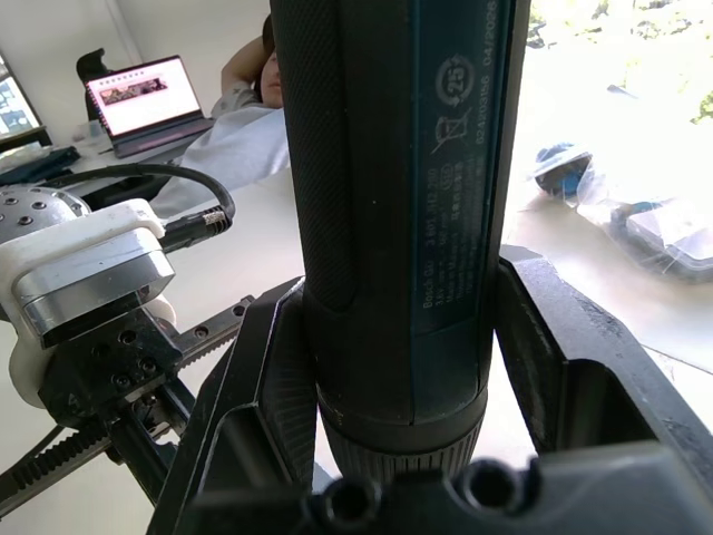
**depth from camera for the spot at (275, 451)
[meters]**
0.064 m

**How far is it from the spot at (502, 204) over to the spot at (275, 451), in meters?**
0.051 m

**Distance of the spot at (380, 253) from the lens, in meters?**
0.065 m

